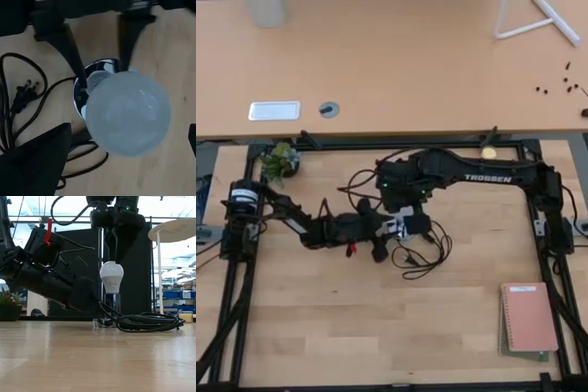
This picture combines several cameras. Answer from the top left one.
In the actual world, the point at (65, 169) is how far from the point at (172, 57)? Answer: 230 millimetres
Depth estimate for the point at (126, 16), please. Answer: 163 millimetres
Is distance camera to the point at (84, 150) smaller than 500 millimetres? Yes or no? Answer: yes
Say the depth of the point at (6, 101). Answer: 250 millimetres
